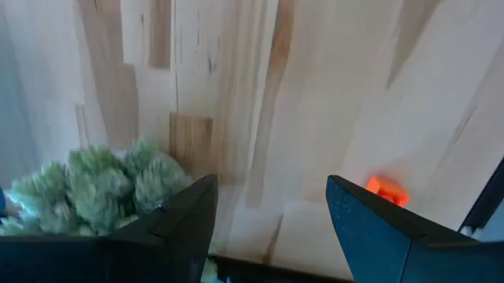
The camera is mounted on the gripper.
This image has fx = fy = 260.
What is the current distance between the fingertips and the orange block?

roughly 19.1 cm

